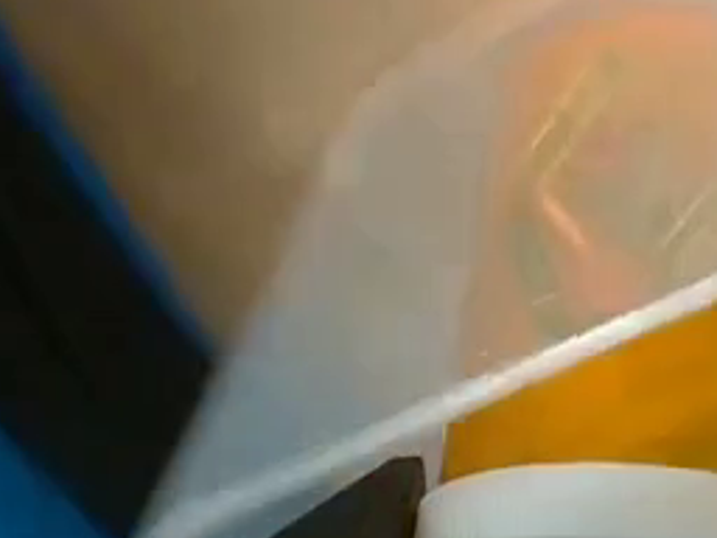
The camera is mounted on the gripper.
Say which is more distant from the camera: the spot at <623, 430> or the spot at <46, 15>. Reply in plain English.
It's the spot at <46, 15>.

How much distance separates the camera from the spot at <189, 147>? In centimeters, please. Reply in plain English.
Somewhere near 15.4 cm.

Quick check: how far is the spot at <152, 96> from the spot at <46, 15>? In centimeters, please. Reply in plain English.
Just about 1.7 cm.

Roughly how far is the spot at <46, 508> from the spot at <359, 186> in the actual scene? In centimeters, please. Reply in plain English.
Somewhere around 6.3 cm.

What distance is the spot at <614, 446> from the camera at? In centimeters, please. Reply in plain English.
I'd estimate 7.7 cm.

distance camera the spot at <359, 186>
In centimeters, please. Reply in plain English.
Somewhere near 14.3 cm.

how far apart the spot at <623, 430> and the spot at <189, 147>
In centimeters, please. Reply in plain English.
Straight line: 9.7 cm.

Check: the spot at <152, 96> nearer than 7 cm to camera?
no

